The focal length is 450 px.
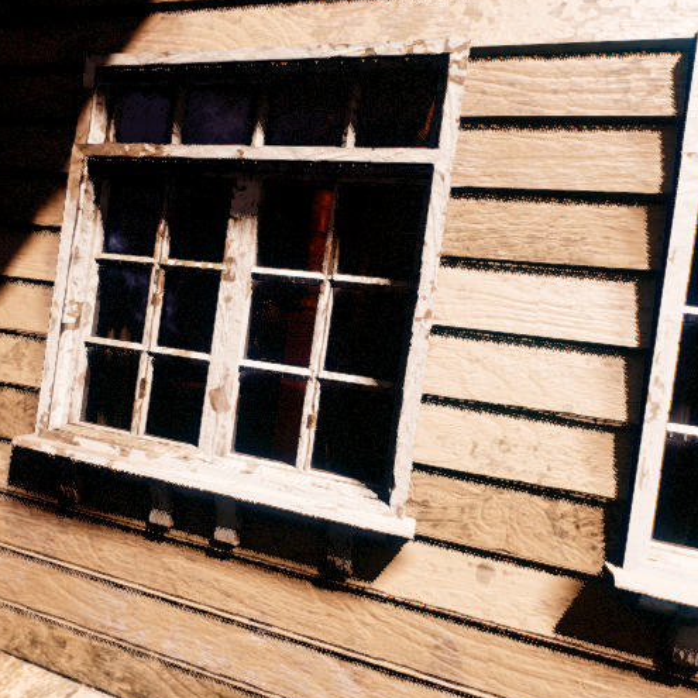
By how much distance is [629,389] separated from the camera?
1.30 m

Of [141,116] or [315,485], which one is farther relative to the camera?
[141,116]

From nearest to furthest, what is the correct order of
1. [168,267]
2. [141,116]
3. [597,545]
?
[597,545], [168,267], [141,116]

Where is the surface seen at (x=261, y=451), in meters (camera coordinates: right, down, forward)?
(-1.10, 1.28, 5.51)

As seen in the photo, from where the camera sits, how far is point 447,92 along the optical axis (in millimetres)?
1403

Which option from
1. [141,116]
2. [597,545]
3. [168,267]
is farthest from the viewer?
[141,116]

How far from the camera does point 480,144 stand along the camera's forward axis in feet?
4.65

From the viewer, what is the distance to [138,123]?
1882 mm

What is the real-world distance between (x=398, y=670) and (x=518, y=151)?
1.62 meters

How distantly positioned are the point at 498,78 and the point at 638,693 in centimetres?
180

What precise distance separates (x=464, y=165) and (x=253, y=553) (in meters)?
1.43

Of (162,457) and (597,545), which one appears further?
(162,457)

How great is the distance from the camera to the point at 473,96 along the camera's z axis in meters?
1.42

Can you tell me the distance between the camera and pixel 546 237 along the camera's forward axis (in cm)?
136

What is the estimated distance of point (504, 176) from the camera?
4.55 ft

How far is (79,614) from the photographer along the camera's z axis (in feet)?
5.35

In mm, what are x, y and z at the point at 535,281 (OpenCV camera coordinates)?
(546, -198, 1370)

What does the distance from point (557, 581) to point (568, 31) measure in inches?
62.9

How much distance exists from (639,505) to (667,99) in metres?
1.12

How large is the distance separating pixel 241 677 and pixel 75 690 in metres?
0.67

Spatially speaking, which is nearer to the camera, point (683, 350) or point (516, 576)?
point (516, 576)

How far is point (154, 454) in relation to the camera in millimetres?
1552

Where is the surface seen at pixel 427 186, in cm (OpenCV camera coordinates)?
(25, -52, 148)
